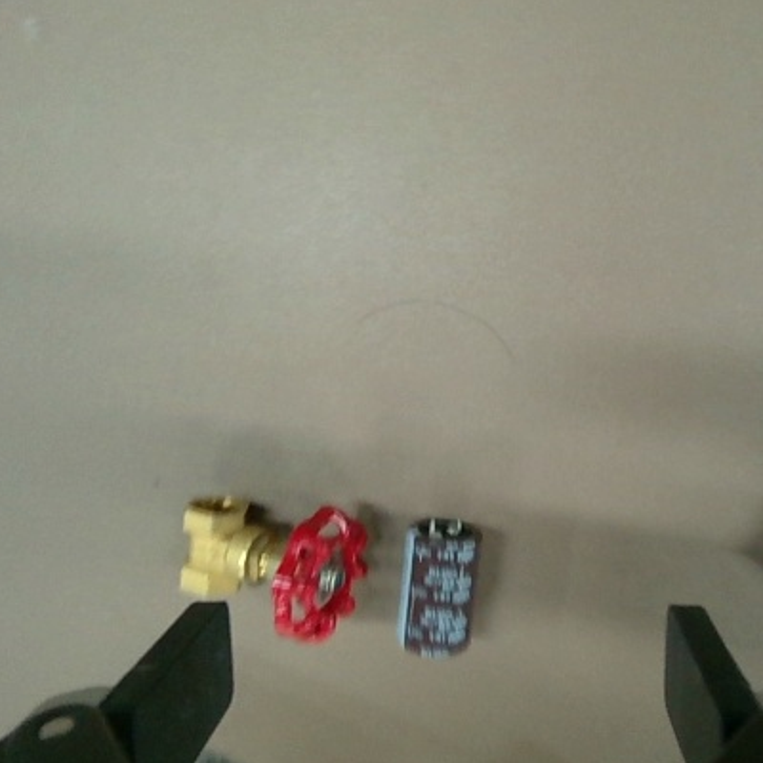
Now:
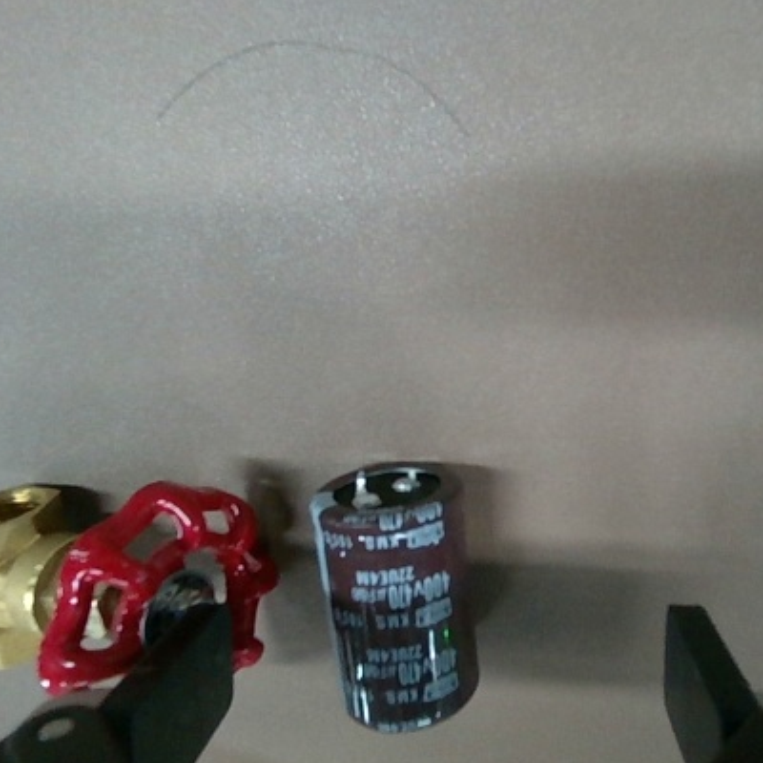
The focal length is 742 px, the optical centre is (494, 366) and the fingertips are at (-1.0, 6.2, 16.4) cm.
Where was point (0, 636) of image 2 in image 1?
[211, 578]
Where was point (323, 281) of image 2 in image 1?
[423, 419]
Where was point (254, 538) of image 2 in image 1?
[363, 546]
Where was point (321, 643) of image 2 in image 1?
[378, 610]
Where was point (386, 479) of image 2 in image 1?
[445, 526]
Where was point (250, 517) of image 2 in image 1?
[364, 534]
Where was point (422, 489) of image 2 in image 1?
[465, 533]
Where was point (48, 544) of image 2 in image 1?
[250, 530]
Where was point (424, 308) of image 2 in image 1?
[475, 441]
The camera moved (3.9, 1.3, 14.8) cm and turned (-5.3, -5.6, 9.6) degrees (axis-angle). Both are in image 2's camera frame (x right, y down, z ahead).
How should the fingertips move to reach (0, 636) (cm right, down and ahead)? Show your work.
Same point in image 1: (211, 578)
Lens distortion: small
Corrected for the turn = (211, 578) rotated by (5.3, 5.6, -9.6) degrees = (328, 536)
Disparity in x = 328 - 0 = 328 px
Pixels from centre = 328 - 494 = -166 px
Depth = (focal length * move right - pixels from centre * move ahead) / disparity = (742 * 3.9 - (-166) * 14.8) / 328 = (2893.8 - (-2456.8)) / 328 = 5350.6 / 328 = 16.3 cm
Right of the camera ≈ -11.0 cm
Down from the camera ≈ 6.0 cm
From the fingertips = (right, down, depth) - fingertips = (-11.0, 6.0, 16.3) - (-1.0, 6.2, 16.4) = (-10.0, -0.2, -0.1) cm
If I closed now, would that point be between the fingertips? no
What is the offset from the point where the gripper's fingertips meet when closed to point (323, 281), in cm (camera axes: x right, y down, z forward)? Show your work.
Same point in image 1: (423, 419)
Lens distortion: small
Corrected for the turn = (423, 419) rotated by (5.3, 5.6, -9.6) degrees = (500, 355)
Disparity in x = 500 - 323 = 177 px
Pixels from centre = 500 - 494 = 6 px
Depth = (focal length * move right - pixels from centre * move ahead) / disparity = (742 * 3.9 - 6 * 14.8) / 177 = (2893.8 - 88.8) / 177 = 2805 / 177 = 15.8 cm
Right of the camera = (x - centre x) * depth / focal length = (323 - 494) * 15.8 / 742 = -3.6 cm
Down from the camera = (y - centre y) * depth / focal length = (281 - 366) * 15.8 / 742 = -1.8 cm
From the fingertips = (right, down, depth) - fingertips = (-3.6, -1.8, 15.8) - (-1.0, 6.2, 16.4) = (-2.6, -8.0, -0.6) cm
If I closed now, would that point be between the fingertips? no
